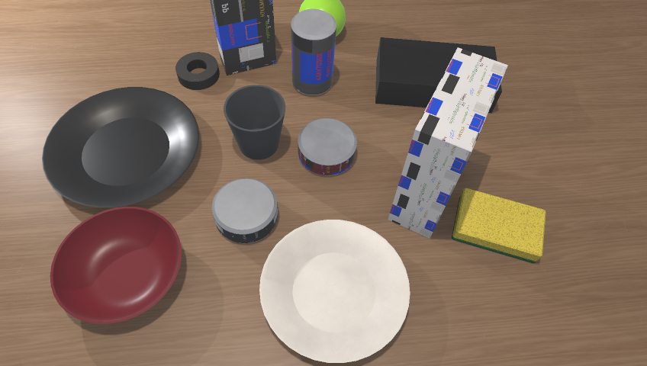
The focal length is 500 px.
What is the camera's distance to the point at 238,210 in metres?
0.642

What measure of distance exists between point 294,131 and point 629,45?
635 mm

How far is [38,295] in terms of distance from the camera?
607 mm

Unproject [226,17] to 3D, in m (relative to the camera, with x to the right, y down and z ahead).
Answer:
(-0.141, -0.243, 0.726)

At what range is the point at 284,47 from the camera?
0.860 metres

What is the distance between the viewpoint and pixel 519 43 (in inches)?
34.95

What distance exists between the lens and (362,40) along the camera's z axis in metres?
0.877

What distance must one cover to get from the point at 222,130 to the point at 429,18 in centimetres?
44.6

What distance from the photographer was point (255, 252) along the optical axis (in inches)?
25.54

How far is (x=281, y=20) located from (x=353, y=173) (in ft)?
1.150

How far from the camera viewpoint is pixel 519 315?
2.020ft

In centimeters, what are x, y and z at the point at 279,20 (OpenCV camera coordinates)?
(-7.9, -29.3, 89.7)

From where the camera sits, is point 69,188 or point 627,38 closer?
point 69,188

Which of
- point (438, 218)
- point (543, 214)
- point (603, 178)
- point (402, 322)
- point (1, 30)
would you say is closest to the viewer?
point (402, 322)

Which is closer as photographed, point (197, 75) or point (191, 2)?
point (197, 75)

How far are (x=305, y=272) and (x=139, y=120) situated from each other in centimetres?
35.4

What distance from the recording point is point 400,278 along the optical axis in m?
0.616
